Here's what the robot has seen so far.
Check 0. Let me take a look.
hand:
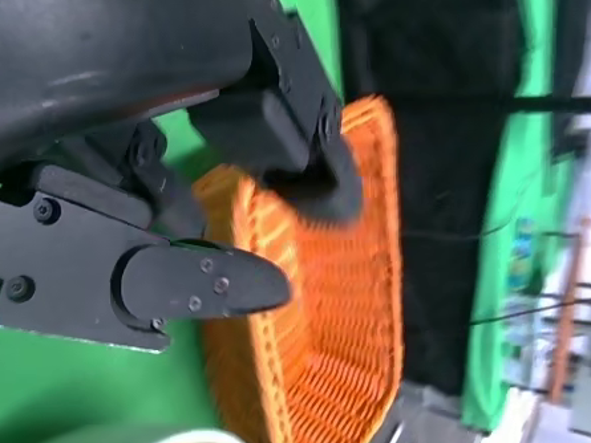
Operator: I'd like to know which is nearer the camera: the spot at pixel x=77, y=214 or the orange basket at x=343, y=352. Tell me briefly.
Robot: I'd say the spot at pixel x=77, y=214.
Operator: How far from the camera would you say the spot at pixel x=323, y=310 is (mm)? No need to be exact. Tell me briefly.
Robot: Depth: 489 millimeters.
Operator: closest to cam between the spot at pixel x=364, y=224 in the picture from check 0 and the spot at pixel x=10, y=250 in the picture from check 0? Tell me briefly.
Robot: The spot at pixel x=10, y=250 in the picture from check 0 is in front.
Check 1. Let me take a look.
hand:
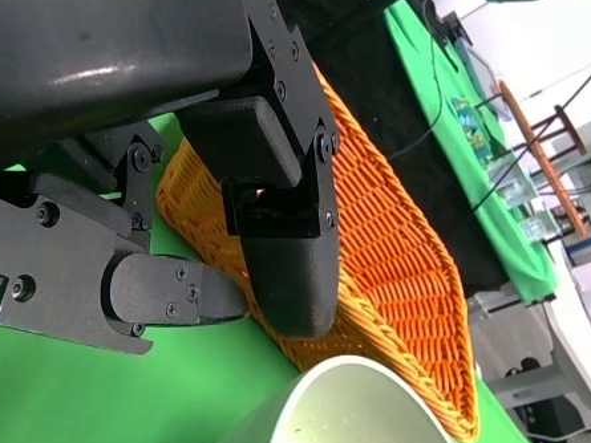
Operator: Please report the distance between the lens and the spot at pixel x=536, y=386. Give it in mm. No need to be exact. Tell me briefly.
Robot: 1307 millimeters from the camera.
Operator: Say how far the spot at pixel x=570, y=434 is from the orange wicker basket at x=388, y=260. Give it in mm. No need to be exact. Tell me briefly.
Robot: 1654 millimeters
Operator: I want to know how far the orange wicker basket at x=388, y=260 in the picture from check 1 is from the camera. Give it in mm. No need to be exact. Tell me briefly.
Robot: Somewhere near 481 millimeters.
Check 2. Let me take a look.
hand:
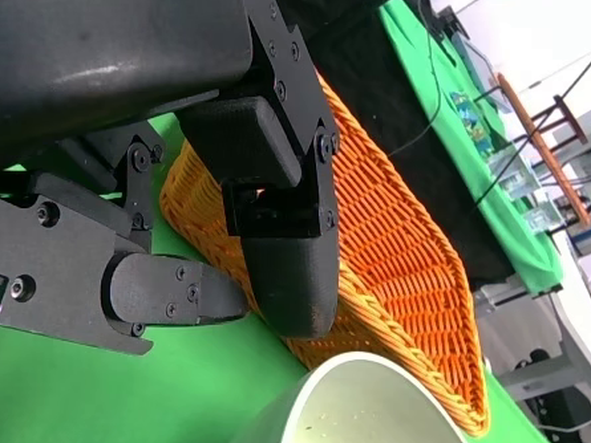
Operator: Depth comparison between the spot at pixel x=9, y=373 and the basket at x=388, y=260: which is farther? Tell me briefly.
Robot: The more distant is the basket at x=388, y=260.
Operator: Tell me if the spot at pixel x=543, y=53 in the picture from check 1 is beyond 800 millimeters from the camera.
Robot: yep
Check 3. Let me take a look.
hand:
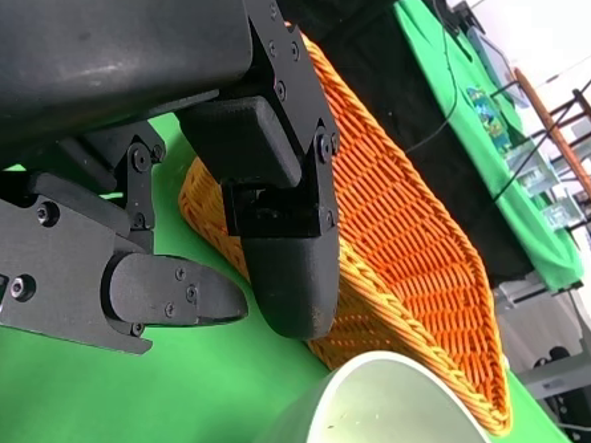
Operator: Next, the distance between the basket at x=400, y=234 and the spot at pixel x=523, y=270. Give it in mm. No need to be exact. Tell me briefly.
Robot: 676 millimeters
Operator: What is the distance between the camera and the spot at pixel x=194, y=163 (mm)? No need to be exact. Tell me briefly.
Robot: About 314 millimeters.
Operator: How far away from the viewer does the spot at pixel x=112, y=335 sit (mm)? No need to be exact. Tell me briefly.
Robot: It's roughly 100 millimeters from the lens.
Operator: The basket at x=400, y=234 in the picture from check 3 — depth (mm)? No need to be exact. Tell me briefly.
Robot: Its depth is about 469 millimeters.
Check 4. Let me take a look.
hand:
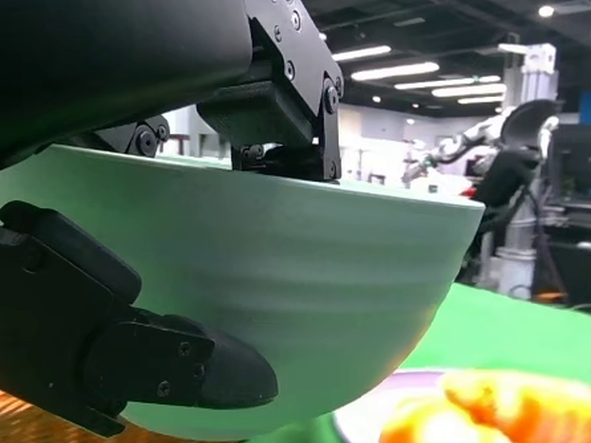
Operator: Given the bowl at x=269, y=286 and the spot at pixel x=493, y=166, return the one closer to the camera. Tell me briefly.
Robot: It's the bowl at x=269, y=286.
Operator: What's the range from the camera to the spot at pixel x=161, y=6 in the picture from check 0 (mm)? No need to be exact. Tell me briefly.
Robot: It's 76 millimeters away.
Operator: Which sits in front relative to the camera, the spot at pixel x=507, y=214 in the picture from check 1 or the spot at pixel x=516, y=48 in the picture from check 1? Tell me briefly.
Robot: The spot at pixel x=507, y=214 in the picture from check 1 is the nearer one.
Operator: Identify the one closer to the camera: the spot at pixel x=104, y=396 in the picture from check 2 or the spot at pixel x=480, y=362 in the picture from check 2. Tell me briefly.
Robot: The closer one is the spot at pixel x=104, y=396 in the picture from check 2.
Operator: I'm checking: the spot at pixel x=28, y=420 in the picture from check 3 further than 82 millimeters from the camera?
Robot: yep
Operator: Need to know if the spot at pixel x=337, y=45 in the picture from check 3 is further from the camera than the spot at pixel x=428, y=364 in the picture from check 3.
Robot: yep
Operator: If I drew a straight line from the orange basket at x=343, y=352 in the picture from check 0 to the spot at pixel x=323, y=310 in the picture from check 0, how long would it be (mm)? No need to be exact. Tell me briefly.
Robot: About 48 millimeters.
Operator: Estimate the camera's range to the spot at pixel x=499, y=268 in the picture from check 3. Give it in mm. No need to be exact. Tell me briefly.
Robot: 1047 millimeters, roughly.
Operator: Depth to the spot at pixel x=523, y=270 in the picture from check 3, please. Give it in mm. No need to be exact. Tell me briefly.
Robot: About 1041 millimeters.
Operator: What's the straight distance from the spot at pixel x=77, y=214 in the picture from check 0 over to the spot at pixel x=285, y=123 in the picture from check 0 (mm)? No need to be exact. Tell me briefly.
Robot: Roughly 49 millimeters in a straight line.
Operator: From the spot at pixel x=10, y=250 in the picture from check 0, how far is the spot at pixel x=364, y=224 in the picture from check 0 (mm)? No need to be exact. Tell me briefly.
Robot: approx 380 millimeters
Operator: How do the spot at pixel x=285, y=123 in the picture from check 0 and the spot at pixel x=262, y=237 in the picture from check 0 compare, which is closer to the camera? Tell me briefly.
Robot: The spot at pixel x=285, y=123 in the picture from check 0 is closest.
